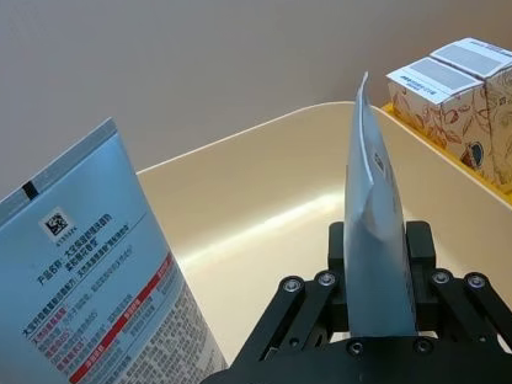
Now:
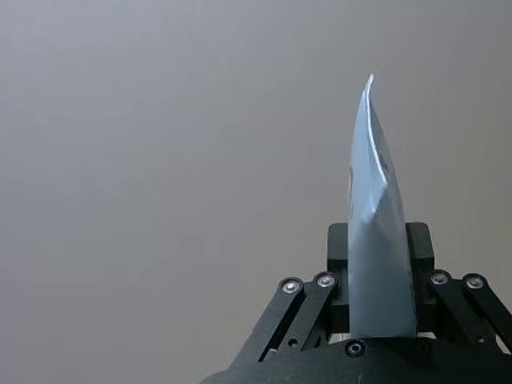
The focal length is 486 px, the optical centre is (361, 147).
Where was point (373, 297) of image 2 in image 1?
moved
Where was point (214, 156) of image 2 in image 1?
out of view
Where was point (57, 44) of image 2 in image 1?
out of view
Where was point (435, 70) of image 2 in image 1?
out of view
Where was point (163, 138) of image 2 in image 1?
out of view
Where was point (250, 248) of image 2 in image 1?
out of view
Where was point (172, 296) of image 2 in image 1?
out of view
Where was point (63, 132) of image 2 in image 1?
out of view
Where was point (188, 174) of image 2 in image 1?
out of view
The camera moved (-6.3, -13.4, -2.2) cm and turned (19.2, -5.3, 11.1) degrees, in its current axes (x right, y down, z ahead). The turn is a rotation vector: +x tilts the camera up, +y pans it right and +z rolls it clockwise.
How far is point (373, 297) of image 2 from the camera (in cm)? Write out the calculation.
In image 1: it moved, so can't triangulate
Depth ≈ 14.5 cm
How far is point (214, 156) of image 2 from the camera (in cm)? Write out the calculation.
In image 1: out of view, so can't triangulate
Depth ≈ 30.6 cm
